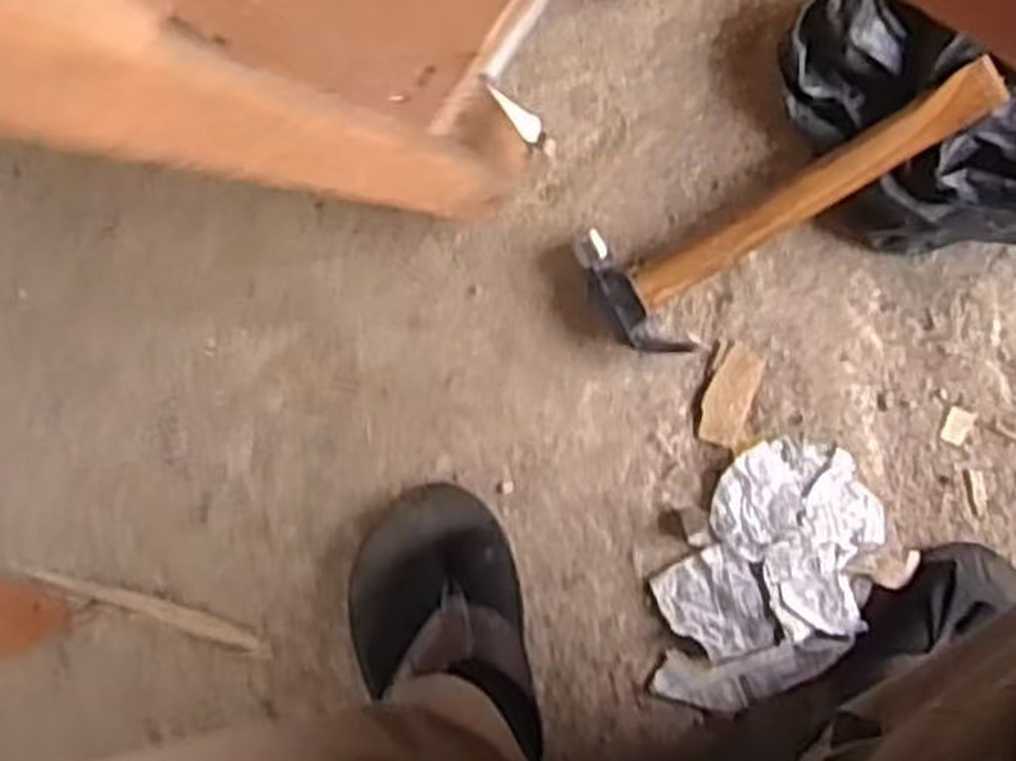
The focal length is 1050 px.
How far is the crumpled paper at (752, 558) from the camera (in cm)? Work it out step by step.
Opposite edges: (847, 452), (675, 703)
Real span across the view ≈ 18.5 cm
Apparent span = √((847 - 675)² + (703 - 452)²) = 304 px
Depth = focal length · real span / apparent span = 1050 · 18.5 / 304 = 63.9 cm
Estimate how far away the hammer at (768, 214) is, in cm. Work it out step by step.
Opposite edges: (587, 285), (1007, 99)
Real span across the view ≈ 26.2 cm
Apparent span = √((1007 - 587)² + (285 - 99)²) = 459 px
Depth = focal length · real span / apparent span = 1050 · 26.2 / 459 = 59.9 cm
